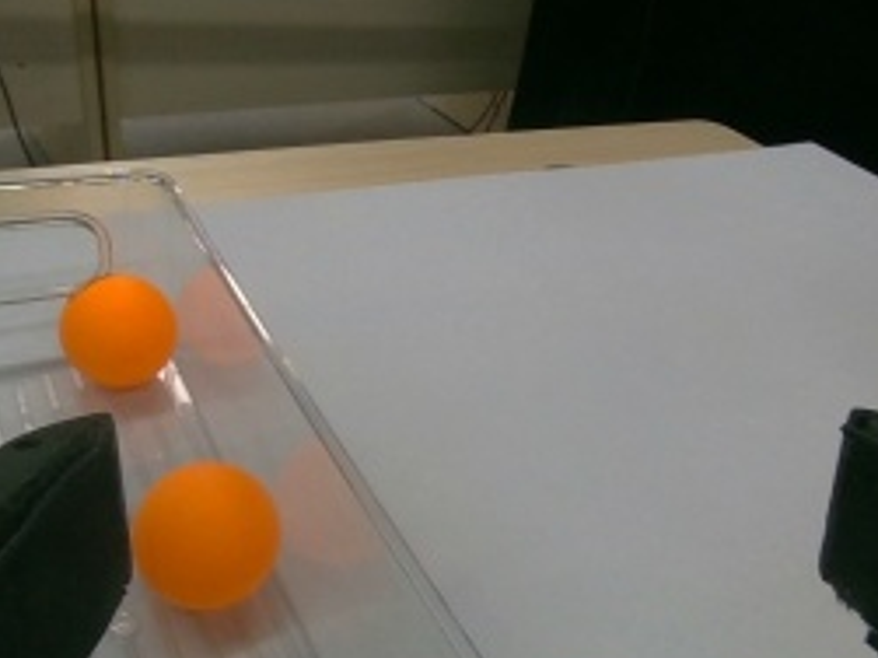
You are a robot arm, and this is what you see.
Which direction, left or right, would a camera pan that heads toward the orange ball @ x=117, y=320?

left

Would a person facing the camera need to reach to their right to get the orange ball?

yes

